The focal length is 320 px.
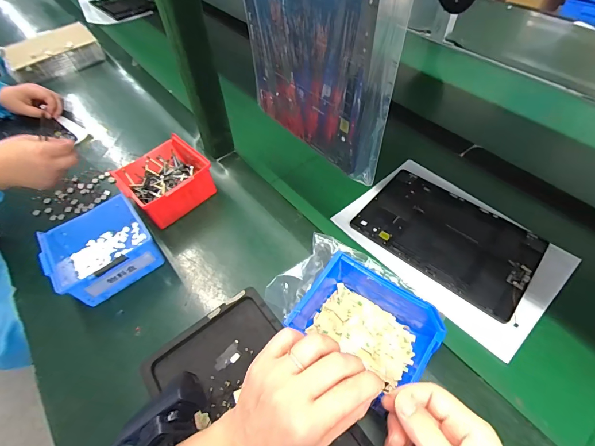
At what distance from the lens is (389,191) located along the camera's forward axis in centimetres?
52.7

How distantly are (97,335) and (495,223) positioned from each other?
0.595m

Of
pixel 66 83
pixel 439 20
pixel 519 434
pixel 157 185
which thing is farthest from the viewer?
pixel 66 83

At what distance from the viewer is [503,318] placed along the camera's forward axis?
39.5cm

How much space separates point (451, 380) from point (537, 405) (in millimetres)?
90

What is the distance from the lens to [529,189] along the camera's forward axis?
0.537 m

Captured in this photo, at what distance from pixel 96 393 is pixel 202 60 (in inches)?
18.18

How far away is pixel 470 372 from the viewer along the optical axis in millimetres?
360

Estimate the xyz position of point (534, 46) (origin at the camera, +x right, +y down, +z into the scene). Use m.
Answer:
(0.773, -0.577, 1.041)

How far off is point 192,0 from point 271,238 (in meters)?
0.329

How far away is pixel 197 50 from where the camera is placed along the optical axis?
450 mm

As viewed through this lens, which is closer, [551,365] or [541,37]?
[551,365]

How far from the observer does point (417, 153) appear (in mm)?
590

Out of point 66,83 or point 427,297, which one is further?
point 66,83

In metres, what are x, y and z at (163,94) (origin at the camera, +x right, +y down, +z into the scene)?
(-0.374, -0.358, 0.888)

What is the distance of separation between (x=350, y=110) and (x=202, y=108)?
326mm

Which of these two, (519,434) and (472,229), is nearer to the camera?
(519,434)

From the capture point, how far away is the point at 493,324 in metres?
0.392

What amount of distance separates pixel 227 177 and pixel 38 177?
22.11 inches

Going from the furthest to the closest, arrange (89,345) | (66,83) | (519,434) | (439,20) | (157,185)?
(66,83) > (439,20) > (157,185) > (89,345) > (519,434)

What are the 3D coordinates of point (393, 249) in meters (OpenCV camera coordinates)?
(0.140, 0.039, 0.465)

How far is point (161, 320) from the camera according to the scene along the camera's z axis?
433mm

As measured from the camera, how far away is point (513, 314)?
0.397 meters
